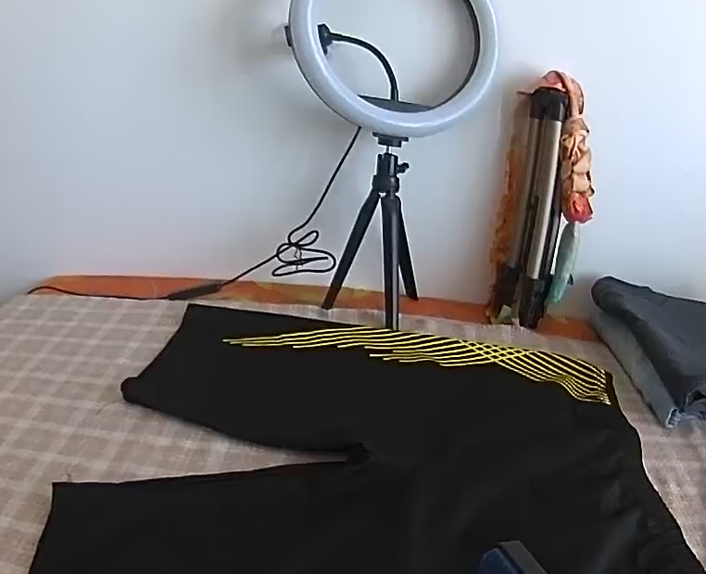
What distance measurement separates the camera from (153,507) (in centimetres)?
34.4

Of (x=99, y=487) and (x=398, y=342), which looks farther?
(x=398, y=342)

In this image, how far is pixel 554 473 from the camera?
0.428 meters

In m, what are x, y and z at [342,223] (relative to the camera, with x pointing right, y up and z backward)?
(-0.013, 0.086, -0.762)

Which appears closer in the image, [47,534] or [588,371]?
[47,534]

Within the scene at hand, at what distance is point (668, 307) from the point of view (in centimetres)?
68.2

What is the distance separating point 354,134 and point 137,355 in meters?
0.387

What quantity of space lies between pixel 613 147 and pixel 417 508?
0.576m

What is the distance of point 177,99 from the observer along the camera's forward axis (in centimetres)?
70.0

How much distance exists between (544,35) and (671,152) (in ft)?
0.786

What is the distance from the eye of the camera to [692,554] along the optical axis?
352 mm

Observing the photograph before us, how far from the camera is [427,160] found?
0.726m

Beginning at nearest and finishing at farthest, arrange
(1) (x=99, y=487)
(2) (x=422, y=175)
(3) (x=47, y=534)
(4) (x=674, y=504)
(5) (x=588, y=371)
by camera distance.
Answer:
(3) (x=47, y=534)
(1) (x=99, y=487)
(4) (x=674, y=504)
(5) (x=588, y=371)
(2) (x=422, y=175)

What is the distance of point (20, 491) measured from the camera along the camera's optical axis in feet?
1.142

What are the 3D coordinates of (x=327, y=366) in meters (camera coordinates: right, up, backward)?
(-0.025, -0.079, -0.563)

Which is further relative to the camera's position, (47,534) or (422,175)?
(422,175)

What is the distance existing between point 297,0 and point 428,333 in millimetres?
408

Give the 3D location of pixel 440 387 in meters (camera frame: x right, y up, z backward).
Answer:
(0.087, -0.095, -0.544)

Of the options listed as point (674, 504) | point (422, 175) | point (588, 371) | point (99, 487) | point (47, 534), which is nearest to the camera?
point (47, 534)

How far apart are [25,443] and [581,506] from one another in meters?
0.457

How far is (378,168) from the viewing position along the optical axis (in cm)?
66.6

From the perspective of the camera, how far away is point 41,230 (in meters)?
0.765

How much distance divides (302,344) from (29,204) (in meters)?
0.492
